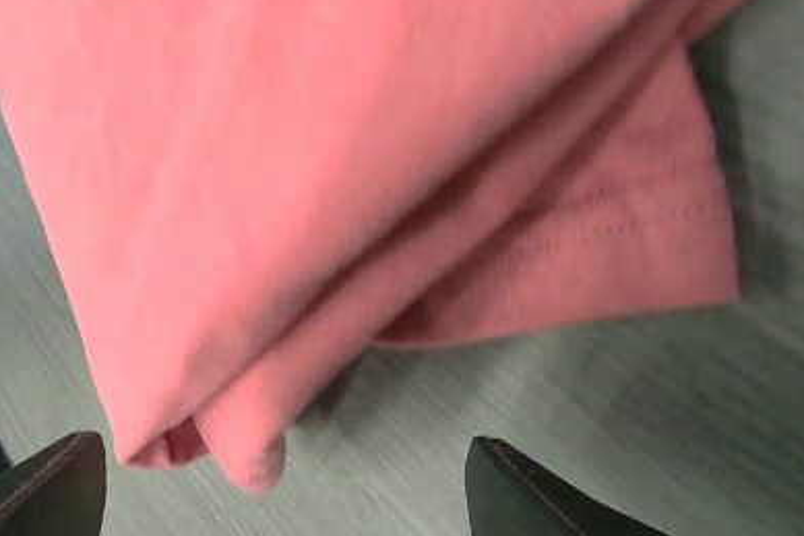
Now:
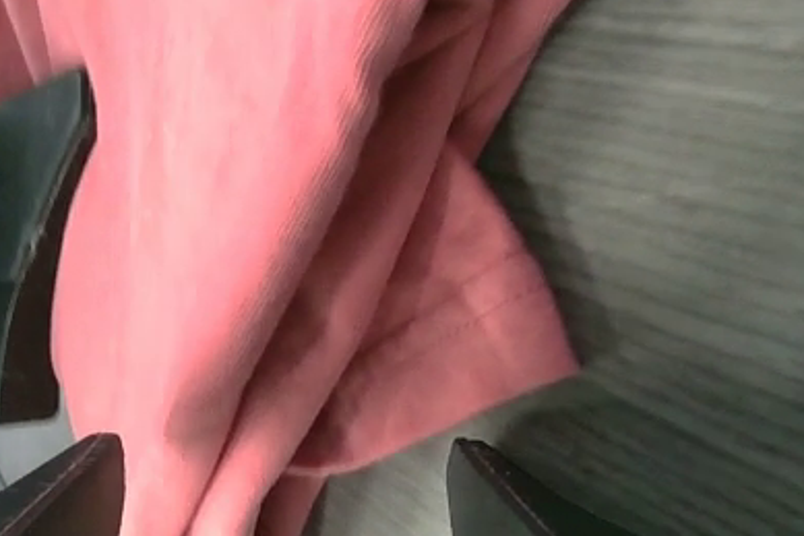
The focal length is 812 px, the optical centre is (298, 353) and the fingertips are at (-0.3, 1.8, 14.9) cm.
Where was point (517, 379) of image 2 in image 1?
[661, 295]
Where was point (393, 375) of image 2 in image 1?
[512, 263]
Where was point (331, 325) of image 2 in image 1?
[478, 201]
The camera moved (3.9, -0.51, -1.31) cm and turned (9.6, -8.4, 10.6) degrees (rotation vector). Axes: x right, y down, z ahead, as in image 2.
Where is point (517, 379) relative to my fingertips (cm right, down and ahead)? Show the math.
Same point in image 1: (661, 295)
Lens distortion: small
With the camera's turn undone = (661, 295) rotated by (-9.6, 8.4, -10.6) degrees = (806, 349)
Shift in x = 806 - 517 = 289 px
Pixels from centre = 806 - 298 = 508 px
Depth = (focal length * move right - pixels from centre * move ahead) / shift = (812 * 3.9 - 508 * (-1.31)) / 289 = (3166.8 - (-665.48)) / 289 = 3832.28 / 289 = 13.3 cm
Right of the camera = (x - centre x) * depth / focal length = (517 - 298) * 13.3 / 812 = 3.6 cm
Down from the camera = (y - centre y) * depth / focal length = (379 - 353) * 13.3 / 812 = 0.4 cm
Offset = (right, down, depth) - fingertips = (3.6, 0.4, 13.3) - (-0.3, 1.8, 14.9) = (3.9, -1.4, -1.6) cm
If I closed now, would that point be between the fingertips? no
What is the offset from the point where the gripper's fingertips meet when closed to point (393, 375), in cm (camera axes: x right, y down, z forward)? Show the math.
Same point in image 1: (512, 263)
Lens distortion: small
With the camera's turn undone = (512, 263) rotated by (-9.6, 8.4, -10.6) degrees = (634, 347)
Shift in x = 634 - 393 = 241 px
Pixels from centre = 634 - 298 = 336 px
Depth = (focal length * move right - pixels from centre * move ahead) / shift = (812 * 3.9 - 336 * (-1.31)) / 241 = (3166.8 - (-440.16)) / 241 = 3606.96 / 241 = 15.0 cm
Right of the camera = (x - centre x) * depth / focal length = (393 - 298) * 15.0 / 812 = 1.8 cm
Down from the camera = (y - centre y) * depth / focal length = (375 - 353) * 15.0 / 812 = 0.4 cm
Offset = (right, down, depth) - fingertips = (1.8, 0.4, 15.0) - (-0.3, 1.8, 14.9) = (2.1, -1.4, 0.1) cm
If I closed now, would that point be between the fingertips? maybe
